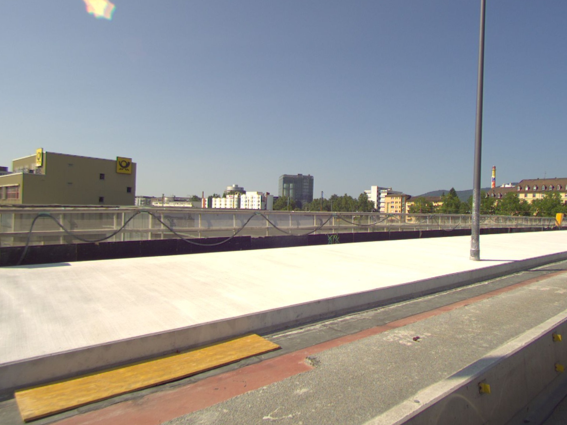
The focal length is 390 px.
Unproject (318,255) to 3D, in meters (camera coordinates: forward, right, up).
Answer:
(10.50, 0.95, -1.11)

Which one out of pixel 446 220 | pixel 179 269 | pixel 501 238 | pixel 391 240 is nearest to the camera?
pixel 179 269

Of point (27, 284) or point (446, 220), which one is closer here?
point (27, 284)

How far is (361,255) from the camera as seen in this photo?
35.8 feet

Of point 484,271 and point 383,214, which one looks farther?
point 383,214

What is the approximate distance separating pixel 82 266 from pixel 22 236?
70.8 inches

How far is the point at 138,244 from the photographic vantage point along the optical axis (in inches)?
396

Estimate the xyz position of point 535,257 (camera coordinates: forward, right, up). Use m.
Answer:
(11.90, 7.62, -1.31)

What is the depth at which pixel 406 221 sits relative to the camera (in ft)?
59.3

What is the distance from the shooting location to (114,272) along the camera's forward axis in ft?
24.4

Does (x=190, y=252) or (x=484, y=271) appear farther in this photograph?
(x=190, y=252)

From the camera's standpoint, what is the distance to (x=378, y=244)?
46.1 ft

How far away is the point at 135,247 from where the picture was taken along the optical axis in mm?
10042

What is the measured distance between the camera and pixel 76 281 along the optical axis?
21.6 ft

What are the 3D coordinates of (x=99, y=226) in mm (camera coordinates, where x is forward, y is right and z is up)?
(9505, -4411, -321)

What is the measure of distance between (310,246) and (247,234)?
2.10 m

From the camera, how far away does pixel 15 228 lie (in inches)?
330

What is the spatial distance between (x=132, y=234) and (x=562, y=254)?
1407 centimetres

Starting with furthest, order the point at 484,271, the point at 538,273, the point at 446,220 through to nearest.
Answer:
1. the point at 446,220
2. the point at 538,273
3. the point at 484,271

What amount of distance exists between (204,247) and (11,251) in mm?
4532

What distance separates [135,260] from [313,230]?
6841mm

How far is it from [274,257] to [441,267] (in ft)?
13.0

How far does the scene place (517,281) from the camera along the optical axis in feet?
29.5
